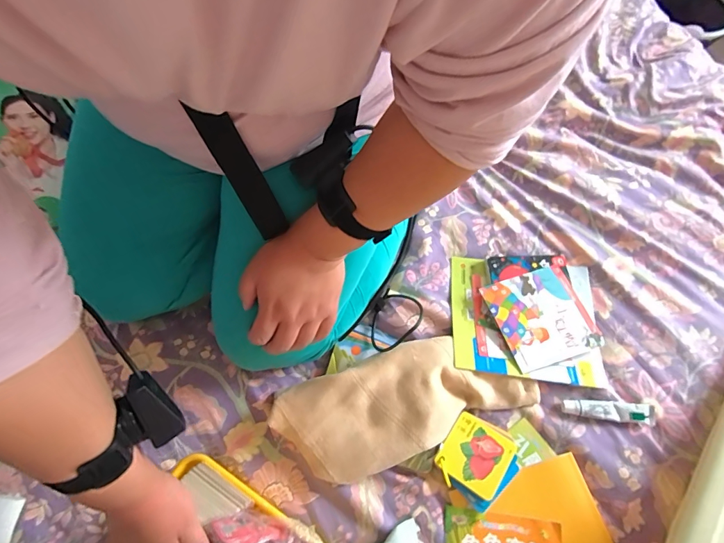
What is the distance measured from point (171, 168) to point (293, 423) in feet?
1.19

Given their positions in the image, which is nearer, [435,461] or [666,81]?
[435,461]

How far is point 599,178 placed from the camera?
688mm

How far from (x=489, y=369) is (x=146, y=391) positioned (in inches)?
16.40

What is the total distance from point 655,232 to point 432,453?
0.50m

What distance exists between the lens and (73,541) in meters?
0.49

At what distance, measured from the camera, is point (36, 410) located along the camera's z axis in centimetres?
28.2

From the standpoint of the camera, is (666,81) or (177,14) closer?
(177,14)

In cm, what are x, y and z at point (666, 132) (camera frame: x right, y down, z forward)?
(54.3, -24.8, 70.4)

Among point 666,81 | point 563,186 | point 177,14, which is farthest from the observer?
point 666,81

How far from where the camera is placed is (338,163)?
0.38 m

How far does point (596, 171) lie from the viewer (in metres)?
0.69

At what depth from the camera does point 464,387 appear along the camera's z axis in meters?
0.53

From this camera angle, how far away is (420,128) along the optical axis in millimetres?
281

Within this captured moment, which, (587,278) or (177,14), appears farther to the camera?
(587,278)

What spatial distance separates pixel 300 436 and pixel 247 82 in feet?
1.39

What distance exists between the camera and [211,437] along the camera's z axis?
1.770 ft

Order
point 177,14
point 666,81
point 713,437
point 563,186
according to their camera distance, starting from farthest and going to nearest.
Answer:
1. point 666,81
2. point 563,186
3. point 713,437
4. point 177,14

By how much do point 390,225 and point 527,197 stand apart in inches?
16.39

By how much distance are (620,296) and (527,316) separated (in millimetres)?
153

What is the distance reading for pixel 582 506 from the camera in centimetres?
49.0

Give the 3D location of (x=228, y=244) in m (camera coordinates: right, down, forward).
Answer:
(-0.168, -0.034, 0.499)

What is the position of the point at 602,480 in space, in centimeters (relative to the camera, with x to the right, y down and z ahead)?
(30.5, 26.5, 50.0)
